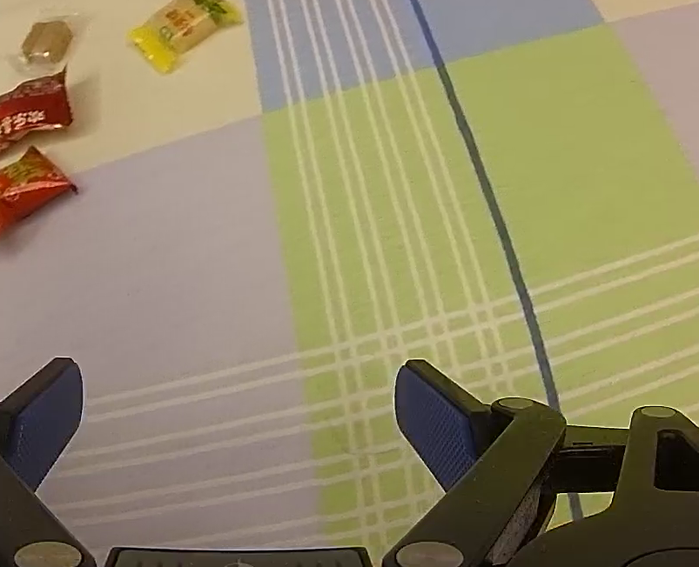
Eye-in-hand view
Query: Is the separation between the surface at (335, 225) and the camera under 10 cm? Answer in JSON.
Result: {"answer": false}
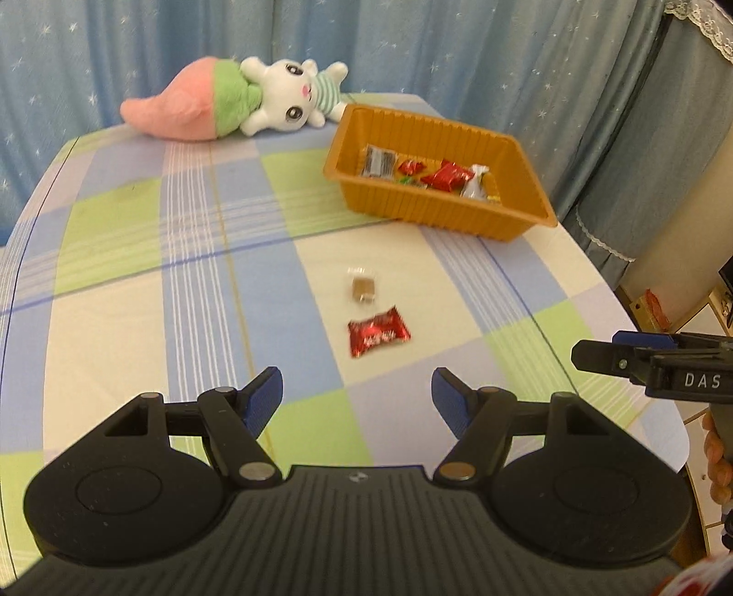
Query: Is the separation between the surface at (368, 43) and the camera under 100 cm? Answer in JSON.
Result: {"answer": true}
